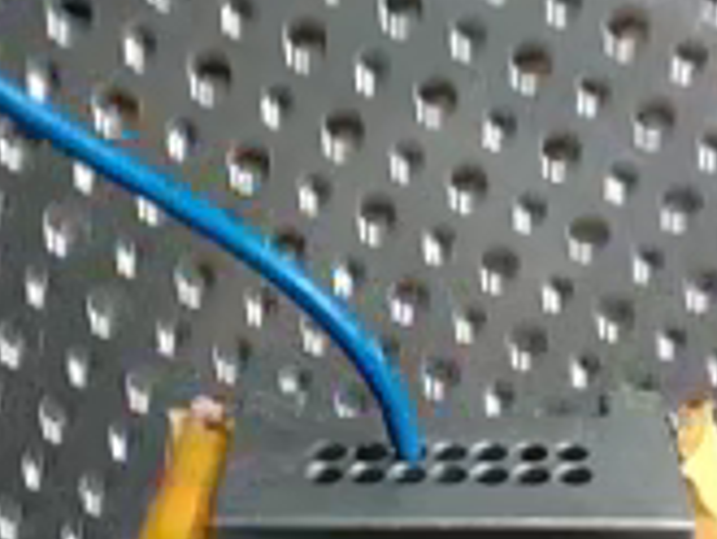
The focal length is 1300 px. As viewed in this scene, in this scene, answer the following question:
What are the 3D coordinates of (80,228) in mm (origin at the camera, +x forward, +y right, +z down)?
(274, -57, -9)

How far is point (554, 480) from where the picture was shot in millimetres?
114

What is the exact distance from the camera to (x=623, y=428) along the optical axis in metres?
0.122

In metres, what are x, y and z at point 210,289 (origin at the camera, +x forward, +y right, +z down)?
(0.278, -0.031, 0.004)

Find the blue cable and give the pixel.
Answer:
[32,106]

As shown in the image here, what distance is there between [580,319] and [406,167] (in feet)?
0.167

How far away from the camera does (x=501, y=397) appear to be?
0.288 metres

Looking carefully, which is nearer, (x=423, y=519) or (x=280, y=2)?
(x=423, y=519)

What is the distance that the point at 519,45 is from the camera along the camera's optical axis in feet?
0.845

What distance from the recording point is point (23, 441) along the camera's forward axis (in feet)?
0.946

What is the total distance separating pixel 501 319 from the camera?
11.02 inches

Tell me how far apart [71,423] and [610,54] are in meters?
0.139

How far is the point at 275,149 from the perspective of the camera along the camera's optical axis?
0.264 meters

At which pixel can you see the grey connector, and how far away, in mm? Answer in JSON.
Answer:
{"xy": [454, 484], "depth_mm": 114}

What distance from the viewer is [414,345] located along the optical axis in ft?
0.925

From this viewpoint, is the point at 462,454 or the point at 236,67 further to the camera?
the point at 236,67
